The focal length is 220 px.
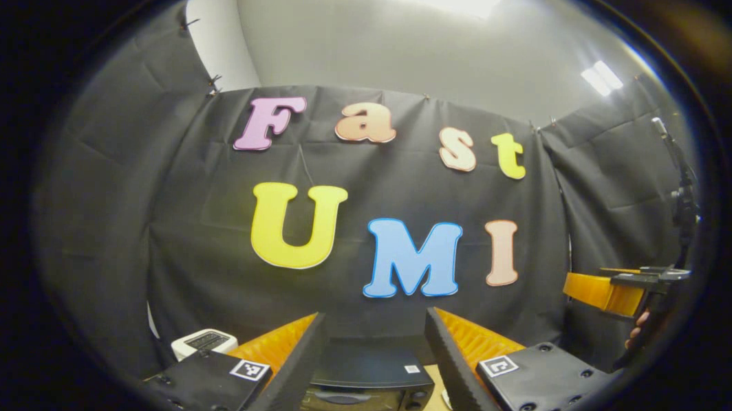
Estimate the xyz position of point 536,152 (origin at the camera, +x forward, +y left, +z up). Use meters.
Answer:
(0.952, -0.974, 0.358)

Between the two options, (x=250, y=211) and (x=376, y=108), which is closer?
(x=250, y=211)

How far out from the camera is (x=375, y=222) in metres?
0.77

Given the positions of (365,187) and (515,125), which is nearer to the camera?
(365,187)

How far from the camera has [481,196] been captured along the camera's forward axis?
33.23 inches

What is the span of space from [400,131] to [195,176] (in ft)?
3.06

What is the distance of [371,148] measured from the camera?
861 mm

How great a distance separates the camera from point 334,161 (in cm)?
82.9

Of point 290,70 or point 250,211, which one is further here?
point 290,70

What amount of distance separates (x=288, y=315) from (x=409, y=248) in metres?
0.51

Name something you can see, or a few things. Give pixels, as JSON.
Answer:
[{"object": "oven", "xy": [364, 387]}]

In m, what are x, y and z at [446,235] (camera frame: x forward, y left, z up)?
(0.774, -0.301, -0.125)

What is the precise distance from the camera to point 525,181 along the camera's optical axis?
2.964 feet

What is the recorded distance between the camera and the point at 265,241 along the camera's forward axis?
0.70 metres

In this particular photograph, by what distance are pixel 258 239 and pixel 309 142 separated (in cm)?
47.8

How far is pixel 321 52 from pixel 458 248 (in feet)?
7.66

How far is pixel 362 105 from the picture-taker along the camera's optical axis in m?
0.92

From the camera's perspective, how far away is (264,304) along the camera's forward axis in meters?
0.64
